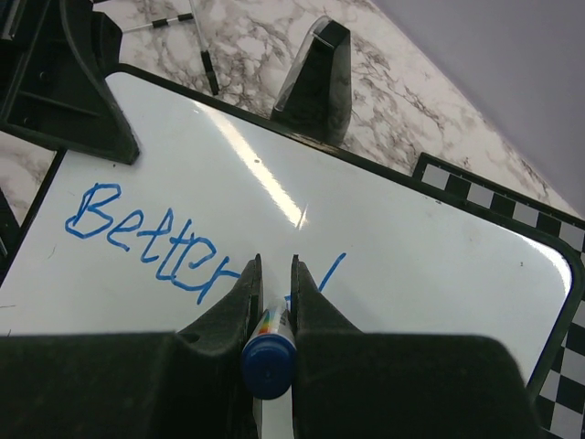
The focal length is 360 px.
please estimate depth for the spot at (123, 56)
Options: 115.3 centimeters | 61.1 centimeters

61.1 centimeters

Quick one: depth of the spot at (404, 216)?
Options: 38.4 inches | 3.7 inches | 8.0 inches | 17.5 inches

8.0 inches

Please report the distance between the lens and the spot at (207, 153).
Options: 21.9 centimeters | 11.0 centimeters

21.9 centimeters

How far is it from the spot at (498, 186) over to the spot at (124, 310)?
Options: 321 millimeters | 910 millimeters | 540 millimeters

540 millimeters

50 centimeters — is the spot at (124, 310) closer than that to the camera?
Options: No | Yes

Yes

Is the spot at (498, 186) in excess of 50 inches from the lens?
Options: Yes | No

No

